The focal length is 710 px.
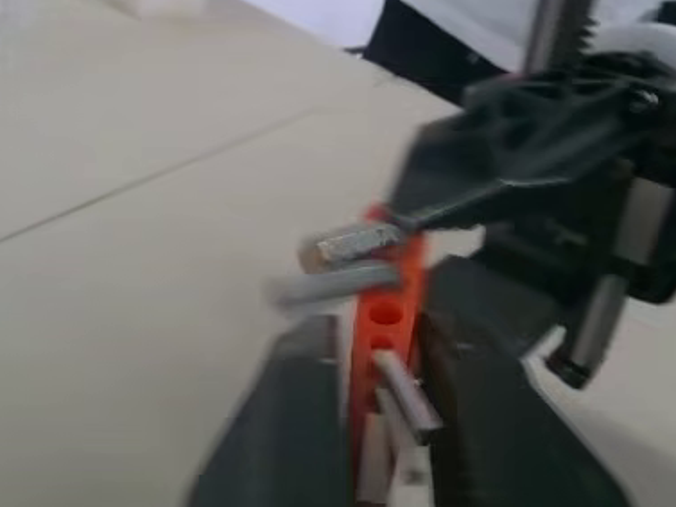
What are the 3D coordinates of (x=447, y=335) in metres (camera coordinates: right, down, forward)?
(0.014, 0.010, 0.088)

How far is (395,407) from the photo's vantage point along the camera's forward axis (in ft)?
0.273

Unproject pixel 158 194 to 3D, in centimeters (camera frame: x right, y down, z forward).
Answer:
(-9.8, -3.2, 38.7)

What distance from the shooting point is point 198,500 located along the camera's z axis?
0.065 m

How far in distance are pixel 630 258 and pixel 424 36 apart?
2.663 feet

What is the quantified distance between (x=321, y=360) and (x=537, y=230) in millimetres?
98

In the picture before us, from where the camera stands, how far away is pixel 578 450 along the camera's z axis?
7.0 centimetres

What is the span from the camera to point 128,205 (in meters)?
0.370

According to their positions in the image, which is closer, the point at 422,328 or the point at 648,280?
the point at 422,328

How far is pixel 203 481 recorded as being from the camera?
0.216 feet

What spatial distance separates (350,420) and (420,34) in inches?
35.08

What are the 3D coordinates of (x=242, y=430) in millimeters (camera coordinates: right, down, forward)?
(-9, 18, 69)

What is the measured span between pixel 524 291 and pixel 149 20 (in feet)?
1.788

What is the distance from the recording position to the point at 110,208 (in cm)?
36.1

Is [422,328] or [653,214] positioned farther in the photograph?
[653,214]

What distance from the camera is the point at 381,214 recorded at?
0.098 meters

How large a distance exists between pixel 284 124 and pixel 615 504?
47.2 cm

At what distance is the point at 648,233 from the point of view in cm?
15.2

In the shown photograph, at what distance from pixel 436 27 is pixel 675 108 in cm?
80.7

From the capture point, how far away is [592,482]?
6.7 centimetres
